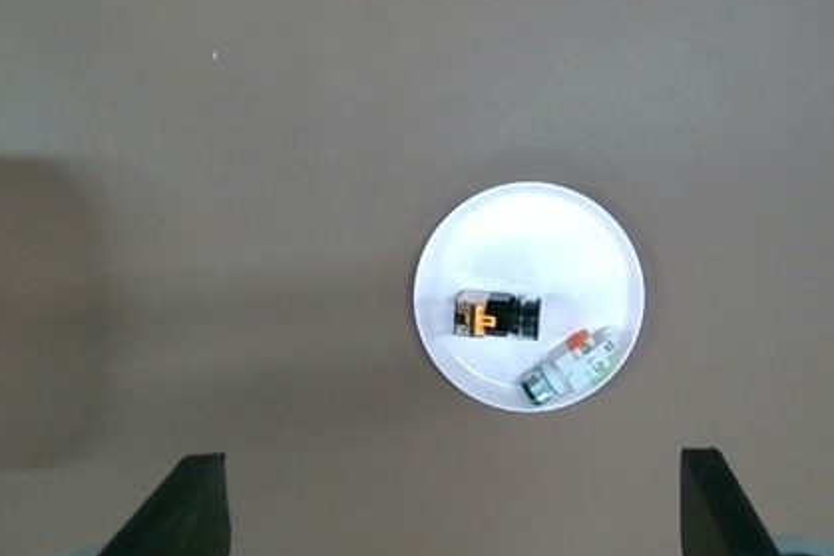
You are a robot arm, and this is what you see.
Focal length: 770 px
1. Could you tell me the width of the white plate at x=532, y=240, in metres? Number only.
0.185
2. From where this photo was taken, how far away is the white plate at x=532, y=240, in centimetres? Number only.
63.0
